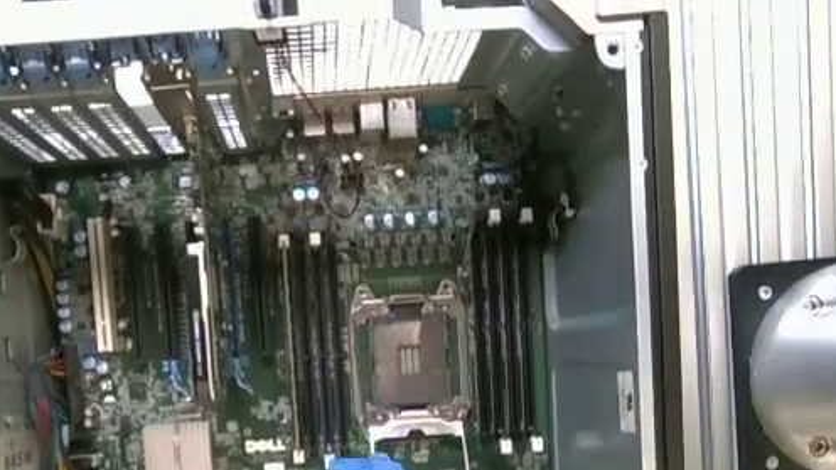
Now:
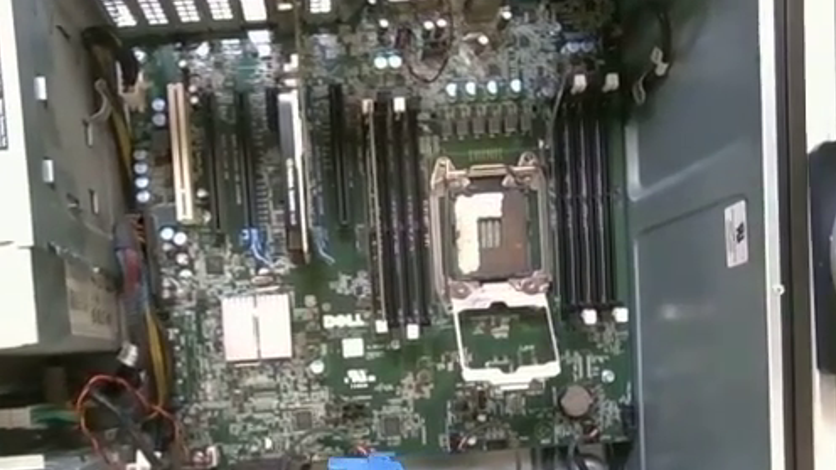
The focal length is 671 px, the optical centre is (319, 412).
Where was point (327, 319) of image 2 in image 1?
[249, 444]
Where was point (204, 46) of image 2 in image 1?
[125, 177]
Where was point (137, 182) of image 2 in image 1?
[59, 312]
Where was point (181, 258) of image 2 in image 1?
[104, 384]
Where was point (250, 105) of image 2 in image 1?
[171, 234]
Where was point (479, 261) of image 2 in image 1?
[398, 388]
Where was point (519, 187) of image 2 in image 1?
[438, 315]
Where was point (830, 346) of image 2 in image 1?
[750, 465]
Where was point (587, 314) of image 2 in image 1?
[503, 443]
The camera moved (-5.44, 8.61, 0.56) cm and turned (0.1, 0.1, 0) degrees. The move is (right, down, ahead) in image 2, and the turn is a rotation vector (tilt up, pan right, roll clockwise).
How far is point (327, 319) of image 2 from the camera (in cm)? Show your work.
In image 1: (249, 444)
Lens distortion: small
Corrected for the turn = (249, 444) rotated by (-0.1, -0.1, 0) degrees = (248, 445)
Shift in y = 445 − 319 = 126 px
Pixels from centre = 445 − 412 = 33 px
Depth = (focal length × move down − pixels from centre × move ahead) / shift = (671 × 8.61 − 33 × 0.56) / 126 = (5777.31 − 18.48) / 126 = 5758.83 / 126 = 45.7 cm
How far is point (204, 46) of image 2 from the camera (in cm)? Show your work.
In image 1: (125, 177)
Lens distortion: small
Corrected for the turn = (125, 177) rotated by (-0.1, -0.1, 0) degrees = (124, 178)
Shift in y = 178 − 46 = 132 px
Pixels from centre = 178 − 412 = -234 px
Depth = (focal length × move down − pixels from centre × move ahead) / shift = (671 × 8.61 − (-234) × 0.56) / 132 = (5777.31 − (-131.04)) / 132 = 5908.35 / 132 = 44.8 cm
